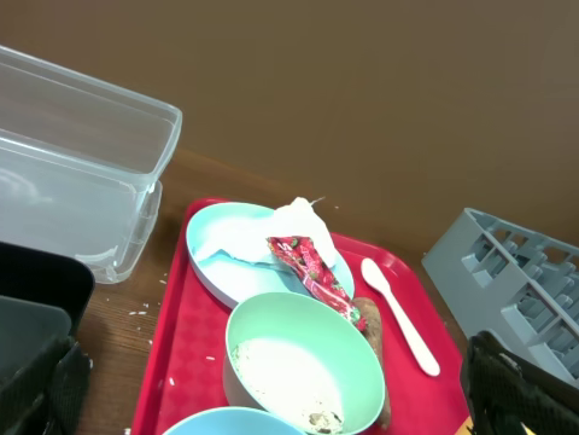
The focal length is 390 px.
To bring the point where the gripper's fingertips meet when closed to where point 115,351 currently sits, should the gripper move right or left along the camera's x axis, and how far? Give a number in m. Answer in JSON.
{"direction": "left", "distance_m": 0.117}

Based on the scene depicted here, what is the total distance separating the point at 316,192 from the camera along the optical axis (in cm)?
65.4

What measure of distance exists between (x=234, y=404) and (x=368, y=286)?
253 millimetres

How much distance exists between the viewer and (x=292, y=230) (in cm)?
43.9

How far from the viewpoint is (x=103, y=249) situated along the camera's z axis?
0.32m

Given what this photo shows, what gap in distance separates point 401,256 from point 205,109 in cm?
35.8

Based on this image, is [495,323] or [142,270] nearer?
[142,270]

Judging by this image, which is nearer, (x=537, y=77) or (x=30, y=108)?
(x=30, y=108)

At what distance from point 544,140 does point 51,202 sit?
700 millimetres

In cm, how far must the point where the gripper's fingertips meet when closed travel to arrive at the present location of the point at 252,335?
23.1

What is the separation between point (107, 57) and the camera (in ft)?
1.70

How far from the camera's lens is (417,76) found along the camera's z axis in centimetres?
57.2

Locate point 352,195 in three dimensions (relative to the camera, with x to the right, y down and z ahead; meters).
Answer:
(0.106, -0.037, 0.664)

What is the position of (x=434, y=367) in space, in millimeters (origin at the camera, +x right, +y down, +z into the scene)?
(140, 145, 382)

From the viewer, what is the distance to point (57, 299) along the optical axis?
272 millimetres

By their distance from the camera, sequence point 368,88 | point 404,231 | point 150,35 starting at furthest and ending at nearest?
point 404,231 → point 368,88 → point 150,35

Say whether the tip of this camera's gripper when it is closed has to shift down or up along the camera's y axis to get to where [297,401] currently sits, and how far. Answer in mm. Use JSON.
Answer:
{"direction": "down", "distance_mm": 99}

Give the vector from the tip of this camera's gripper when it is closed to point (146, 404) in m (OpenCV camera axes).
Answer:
(-0.082, 0.079, 0.138)

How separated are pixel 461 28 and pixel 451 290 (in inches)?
14.01

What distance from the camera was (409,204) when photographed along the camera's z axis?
684mm

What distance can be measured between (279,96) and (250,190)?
5.61 inches

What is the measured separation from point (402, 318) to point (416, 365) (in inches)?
2.18

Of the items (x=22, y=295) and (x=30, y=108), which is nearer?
(x=22, y=295)

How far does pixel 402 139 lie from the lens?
621mm

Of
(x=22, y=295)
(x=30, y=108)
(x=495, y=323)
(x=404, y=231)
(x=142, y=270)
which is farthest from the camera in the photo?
(x=404, y=231)

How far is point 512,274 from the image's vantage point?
0.44m

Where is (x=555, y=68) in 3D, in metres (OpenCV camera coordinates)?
(0.389, -0.218, 0.584)
